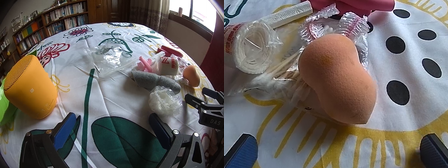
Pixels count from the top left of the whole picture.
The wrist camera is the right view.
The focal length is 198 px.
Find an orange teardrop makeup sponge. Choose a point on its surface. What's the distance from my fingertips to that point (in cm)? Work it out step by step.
Where the fingertips would meet: pixel (341, 132), depth ≈ 12.9 cm
Orange teardrop makeup sponge: pixel (335, 79), depth ≈ 10.6 cm
Forward = object depth - fingertip depth = 10.6 - 12.9 = -2.3 cm
Right of the fingertips ≈ -0.4 cm
Down from the fingertips ≈ -3.6 cm
Straight-line distance = √(forward² + right² + down²) = √((-2.3)² + (-0.4)² + (-3.6)²) = 4.3 cm
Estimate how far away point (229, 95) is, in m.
0.138
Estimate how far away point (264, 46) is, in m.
0.130
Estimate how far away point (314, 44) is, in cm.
11.3
